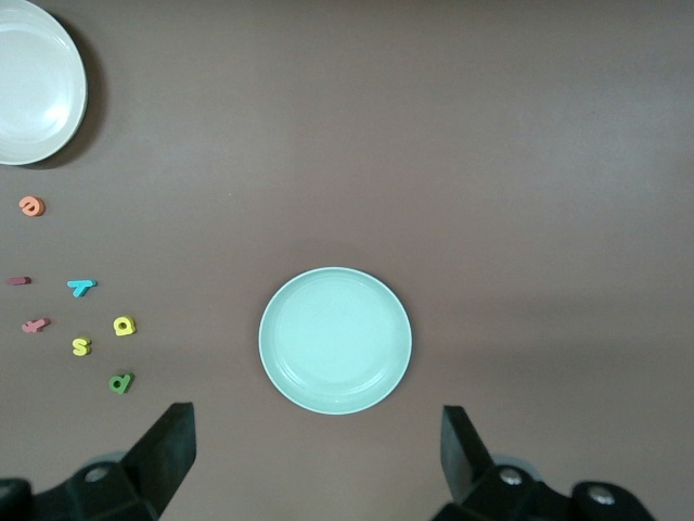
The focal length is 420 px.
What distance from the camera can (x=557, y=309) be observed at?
552 millimetres

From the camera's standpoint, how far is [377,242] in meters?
0.55

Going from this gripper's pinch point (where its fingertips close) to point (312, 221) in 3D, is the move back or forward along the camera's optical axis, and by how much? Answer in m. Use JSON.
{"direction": "forward", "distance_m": 0.386}

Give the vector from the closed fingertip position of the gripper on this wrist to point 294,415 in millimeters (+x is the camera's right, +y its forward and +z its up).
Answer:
(-66, 421, -154)

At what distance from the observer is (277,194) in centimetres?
54.7

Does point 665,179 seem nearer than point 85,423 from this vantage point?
Yes

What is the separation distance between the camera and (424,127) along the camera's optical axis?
529 mm

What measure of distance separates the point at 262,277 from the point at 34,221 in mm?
321

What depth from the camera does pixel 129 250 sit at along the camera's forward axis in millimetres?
564

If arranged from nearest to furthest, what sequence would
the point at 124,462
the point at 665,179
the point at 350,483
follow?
the point at 124,462, the point at 665,179, the point at 350,483

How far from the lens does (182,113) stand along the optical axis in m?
0.54

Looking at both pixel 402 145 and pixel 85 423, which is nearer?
pixel 402 145

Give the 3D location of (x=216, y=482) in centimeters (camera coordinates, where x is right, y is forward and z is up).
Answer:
(-19.3, 60.3, -31.9)

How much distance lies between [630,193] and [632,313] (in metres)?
0.16

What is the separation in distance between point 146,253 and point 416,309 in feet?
1.22

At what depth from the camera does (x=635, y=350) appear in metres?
0.56

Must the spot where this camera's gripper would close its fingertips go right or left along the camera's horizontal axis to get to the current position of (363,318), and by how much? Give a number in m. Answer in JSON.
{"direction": "right", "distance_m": 0.029}

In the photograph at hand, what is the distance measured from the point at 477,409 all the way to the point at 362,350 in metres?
0.18

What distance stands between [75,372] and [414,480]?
50.4 centimetres

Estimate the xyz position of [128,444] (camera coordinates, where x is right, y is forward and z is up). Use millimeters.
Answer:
(-320, 601, -263)

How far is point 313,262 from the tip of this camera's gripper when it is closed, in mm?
398

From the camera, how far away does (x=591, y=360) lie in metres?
0.56

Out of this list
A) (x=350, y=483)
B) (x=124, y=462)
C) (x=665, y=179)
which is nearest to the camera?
(x=124, y=462)

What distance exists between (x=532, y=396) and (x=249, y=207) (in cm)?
45.8

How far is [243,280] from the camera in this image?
0.56 metres

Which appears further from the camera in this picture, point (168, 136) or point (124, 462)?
point (168, 136)

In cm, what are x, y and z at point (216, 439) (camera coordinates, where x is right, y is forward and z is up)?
(-19.0, 59.5, -25.2)
